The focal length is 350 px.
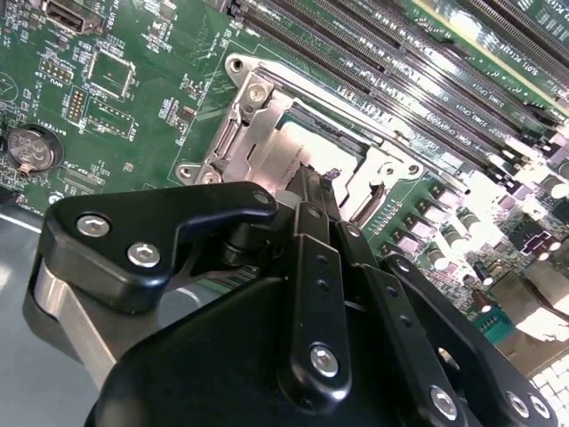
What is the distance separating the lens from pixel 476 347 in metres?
0.09

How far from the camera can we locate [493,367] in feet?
0.29

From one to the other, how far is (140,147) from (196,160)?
0.03 metres

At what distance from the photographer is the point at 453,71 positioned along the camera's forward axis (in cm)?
14.5

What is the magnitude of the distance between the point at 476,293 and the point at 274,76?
168 mm

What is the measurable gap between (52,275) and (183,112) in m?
0.10

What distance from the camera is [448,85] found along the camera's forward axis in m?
0.15

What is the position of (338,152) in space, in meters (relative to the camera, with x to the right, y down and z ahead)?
(0.024, -0.026, 0.156)

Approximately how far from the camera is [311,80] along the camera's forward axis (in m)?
0.15

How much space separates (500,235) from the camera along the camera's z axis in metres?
0.19

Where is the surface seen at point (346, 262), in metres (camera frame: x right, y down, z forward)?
(0.019, 0.016, 0.108)

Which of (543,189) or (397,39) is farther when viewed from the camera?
(543,189)

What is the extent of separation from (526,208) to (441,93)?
8.1 cm

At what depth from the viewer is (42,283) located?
0.240 feet

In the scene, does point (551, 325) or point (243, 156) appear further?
point (551, 325)

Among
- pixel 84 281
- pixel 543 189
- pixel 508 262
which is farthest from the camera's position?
pixel 508 262

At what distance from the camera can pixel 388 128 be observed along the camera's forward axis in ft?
0.52

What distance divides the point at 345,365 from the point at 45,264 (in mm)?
63

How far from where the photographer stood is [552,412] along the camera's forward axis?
0.08m

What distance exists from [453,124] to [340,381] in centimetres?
13.4

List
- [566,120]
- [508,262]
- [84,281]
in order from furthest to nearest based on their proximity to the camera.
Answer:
[508,262] → [566,120] → [84,281]

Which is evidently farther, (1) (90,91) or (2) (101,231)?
(1) (90,91)

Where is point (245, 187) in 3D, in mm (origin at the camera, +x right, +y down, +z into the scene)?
(-12, -8, 116)
